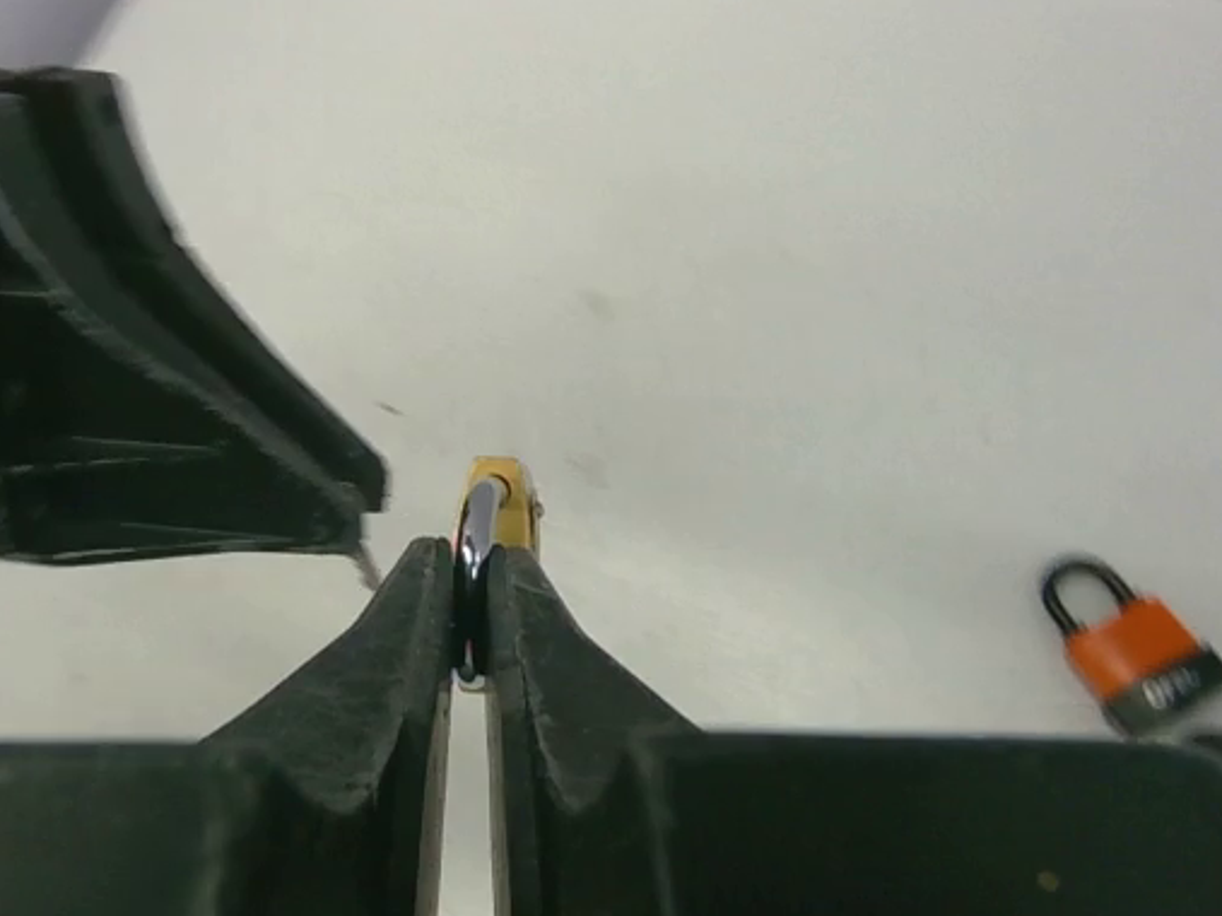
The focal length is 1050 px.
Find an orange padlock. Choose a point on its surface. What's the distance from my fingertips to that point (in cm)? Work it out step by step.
Where the fingertips would meet: pixel (468, 563), depth ≈ 14.9 cm
Orange padlock: pixel (1153, 671), depth ≈ 40.1 cm
Ahead = object depth − fingertip depth = 40.1 − 14.9 = 25.2 cm
Right of the fingertips ≈ 26.0 cm
Down from the fingertips ≈ 7.3 cm
Distance = √(ahead² + right² + down²) = √(25.2² + 26.0² + 7.3²) = 36.9 cm
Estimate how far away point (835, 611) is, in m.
0.47
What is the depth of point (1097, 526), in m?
0.45
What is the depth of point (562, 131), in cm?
62.9
